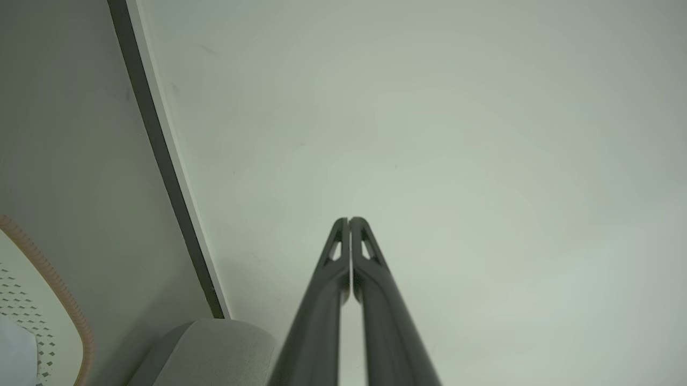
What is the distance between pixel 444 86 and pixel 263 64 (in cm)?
38.8

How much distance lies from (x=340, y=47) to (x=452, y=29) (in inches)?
8.82

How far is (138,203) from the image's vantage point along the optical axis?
601 mm

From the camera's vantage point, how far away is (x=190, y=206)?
2.334ft

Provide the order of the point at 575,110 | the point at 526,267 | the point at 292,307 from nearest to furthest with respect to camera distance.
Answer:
1. the point at 575,110
2. the point at 526,267
3. the point at 292,307

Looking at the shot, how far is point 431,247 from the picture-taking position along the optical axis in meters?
0.764

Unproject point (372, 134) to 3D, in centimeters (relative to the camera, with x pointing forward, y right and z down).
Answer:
(61.3, 6.5, -16.3)

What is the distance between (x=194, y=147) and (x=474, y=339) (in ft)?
3.648

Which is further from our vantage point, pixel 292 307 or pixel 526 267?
pixel 292 307

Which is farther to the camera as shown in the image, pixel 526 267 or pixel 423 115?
pixel 526 267

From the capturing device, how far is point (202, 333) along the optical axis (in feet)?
2.036

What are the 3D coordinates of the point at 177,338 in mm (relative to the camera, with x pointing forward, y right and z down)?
(612, -399, 321)

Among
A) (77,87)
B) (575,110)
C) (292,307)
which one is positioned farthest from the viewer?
(292,307)

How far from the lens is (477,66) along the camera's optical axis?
53.6 centimetres

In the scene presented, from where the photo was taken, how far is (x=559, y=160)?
61.8 centimetres

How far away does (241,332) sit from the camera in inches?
25.12

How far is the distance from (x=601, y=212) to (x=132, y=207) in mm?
1173

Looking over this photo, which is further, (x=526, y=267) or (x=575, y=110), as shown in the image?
(x=526, y=267)

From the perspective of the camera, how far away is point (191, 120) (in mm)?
610

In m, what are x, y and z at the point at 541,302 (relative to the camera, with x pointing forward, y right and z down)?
(0.845, 0.652, 0.326)

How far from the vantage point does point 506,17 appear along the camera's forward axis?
0.490m

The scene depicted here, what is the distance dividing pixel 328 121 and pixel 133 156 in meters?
0.453

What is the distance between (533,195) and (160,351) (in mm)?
991
